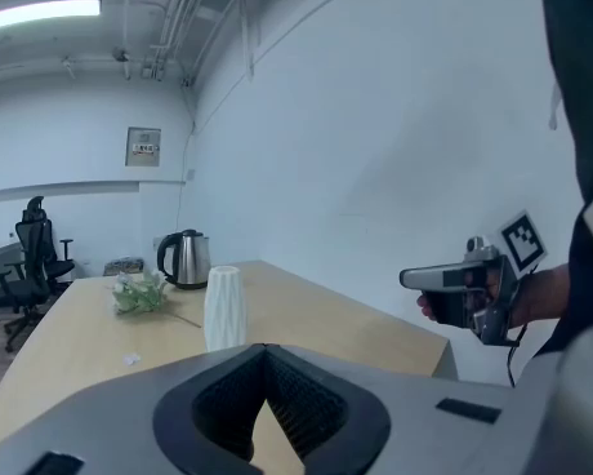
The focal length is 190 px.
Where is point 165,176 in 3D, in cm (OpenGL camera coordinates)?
(-174.0, 88.2, -225.6)

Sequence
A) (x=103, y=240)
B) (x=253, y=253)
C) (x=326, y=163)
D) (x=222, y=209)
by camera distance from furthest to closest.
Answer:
1. (x=103, y=240)
2. (x=222, y=209)
3. (x=253, y=253)
4. (x=326, y=163)

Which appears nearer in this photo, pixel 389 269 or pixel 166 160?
pixel 389 269

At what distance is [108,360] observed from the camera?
232 mm

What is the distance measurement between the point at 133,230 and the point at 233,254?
1.829 meters

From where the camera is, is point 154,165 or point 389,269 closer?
point 389,269

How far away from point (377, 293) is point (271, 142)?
92.8 cm

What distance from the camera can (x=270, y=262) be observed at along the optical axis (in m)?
1.087

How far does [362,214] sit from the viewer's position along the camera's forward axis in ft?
2.202

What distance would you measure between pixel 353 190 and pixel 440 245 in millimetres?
334

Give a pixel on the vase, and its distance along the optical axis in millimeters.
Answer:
(224, 307), 253 millimeters

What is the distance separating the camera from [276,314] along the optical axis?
0.541 meters

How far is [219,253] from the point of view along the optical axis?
1.679m

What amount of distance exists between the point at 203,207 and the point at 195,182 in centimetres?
50.6

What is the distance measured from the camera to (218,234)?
5.553ft

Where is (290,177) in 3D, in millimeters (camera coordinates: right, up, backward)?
(-24, 293, -945)

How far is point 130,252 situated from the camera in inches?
82.27

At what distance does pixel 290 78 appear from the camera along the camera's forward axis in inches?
35.64
